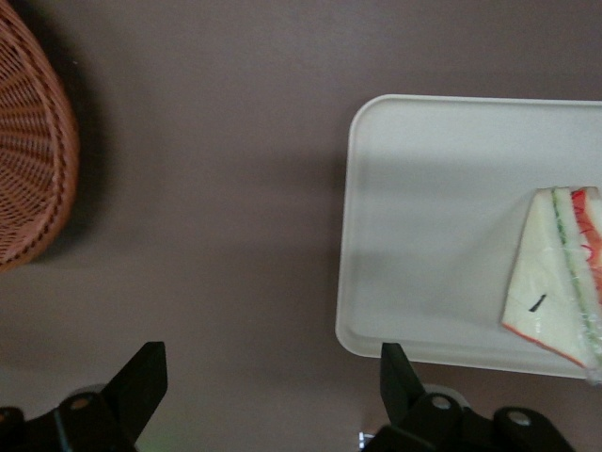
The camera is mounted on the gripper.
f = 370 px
What's the distance to point [431, 274] from the camera position? Answer: approx. 0.362 m
How far off is point [439, 303] from whoever took this picture? Answer: approx. 0.372 m
From this vantage point, how far off is point [321, 397]? Answer: approx. 0.438 m
please estimate depth for point [23, 178] Answer: approx. 0.372 m
What distance is point [303, 300] from the camera at? Answer: approx. 0.394 m
What's the distance from my viewpoint to point [143, 189]? Answer: approx. 0.372 m
From the camera, how far is point [347, 251]? Answer: approx. 0.365 m
